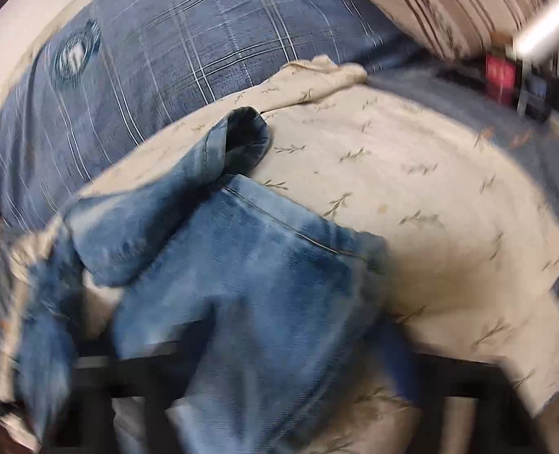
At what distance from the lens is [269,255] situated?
140 millimetres

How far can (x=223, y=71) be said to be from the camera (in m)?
0.355

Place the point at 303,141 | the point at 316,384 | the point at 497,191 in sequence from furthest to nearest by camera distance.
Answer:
the point at 303,141 > the point at 497,191 > the point at 316,384

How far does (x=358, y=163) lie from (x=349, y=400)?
0.153 meters

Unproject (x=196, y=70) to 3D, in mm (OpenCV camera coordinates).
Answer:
(-142, -265, 351)

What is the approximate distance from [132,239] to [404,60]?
1.631 ft

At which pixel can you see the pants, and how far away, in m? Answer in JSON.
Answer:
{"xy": [255, 264], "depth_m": 0.142}

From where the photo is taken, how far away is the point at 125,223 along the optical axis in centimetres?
17.0

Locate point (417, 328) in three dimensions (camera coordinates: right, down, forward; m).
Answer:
(0.066, 0.049, 0.102)

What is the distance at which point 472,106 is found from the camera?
18.5 centimetres

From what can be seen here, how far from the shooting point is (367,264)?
4.37 inches

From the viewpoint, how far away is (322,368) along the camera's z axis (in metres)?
0.094

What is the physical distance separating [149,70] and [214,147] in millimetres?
343

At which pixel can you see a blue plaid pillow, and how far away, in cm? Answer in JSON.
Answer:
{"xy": [157, 63], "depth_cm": 33.7}

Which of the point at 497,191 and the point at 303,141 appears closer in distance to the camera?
the point at 497,191

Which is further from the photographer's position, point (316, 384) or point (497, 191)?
point (497, 191)

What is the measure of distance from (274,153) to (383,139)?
9.2 centimetres

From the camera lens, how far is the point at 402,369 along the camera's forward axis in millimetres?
72

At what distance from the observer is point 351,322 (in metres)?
0.098
